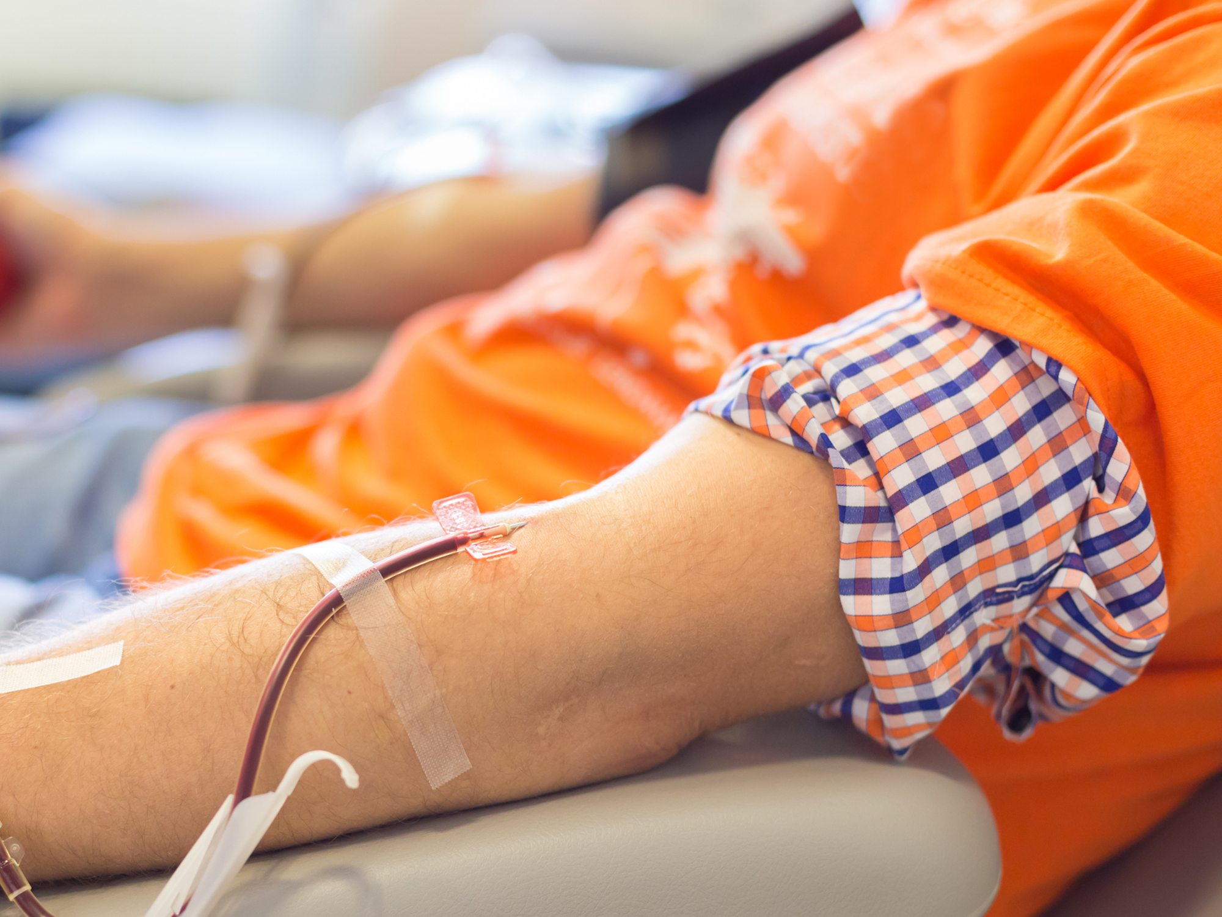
Input: Length of the pink plastic needle wing at x=469, y=521 (longest side) in centimetres?
Output: 2.8
Input: Say how far the transparent tubing at x=316, y=625 is from the pink plastic needle wing at x=469, y=521. Answer in centimetres.
Output: 5.9
Input: Is the plaid shirt sleeve at x=964, y=515 small enough across to fit a 20 centimeters opening? Answer yes or no.
Output: yes
Input: How wide do my fingers need to spread to hold the clear adhesive tape at x=393, y=656 in centimetres?
Output: 1.4
